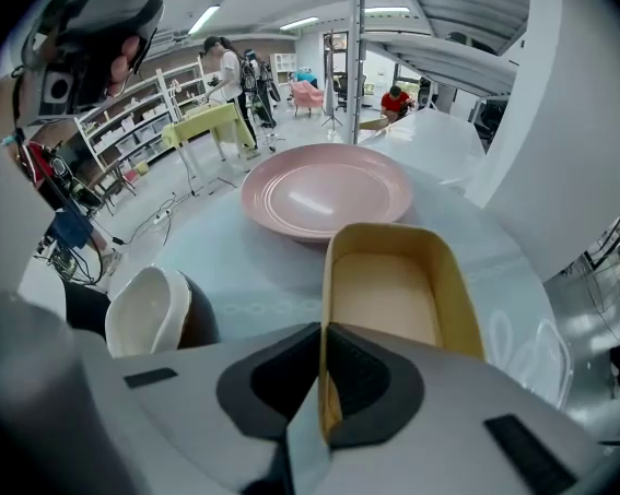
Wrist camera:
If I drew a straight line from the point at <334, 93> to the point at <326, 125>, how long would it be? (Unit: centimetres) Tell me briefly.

A string stretched from the point at <334, 93> to the point at <326, 125> would measure 70.8 centimetres.

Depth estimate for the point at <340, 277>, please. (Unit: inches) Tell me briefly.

The point at <340, 277> is at a depth of 6.0 inches.

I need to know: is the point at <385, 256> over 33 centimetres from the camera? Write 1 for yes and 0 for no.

0

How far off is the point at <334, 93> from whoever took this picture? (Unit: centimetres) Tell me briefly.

In this image, the depth of the point at <334, 93> is roughly 211.1 centimetres.

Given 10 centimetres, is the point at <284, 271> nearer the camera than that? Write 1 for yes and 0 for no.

0

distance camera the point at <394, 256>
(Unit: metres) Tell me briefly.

The camera is separated from the point at <394, 256> by 0.157 metres.

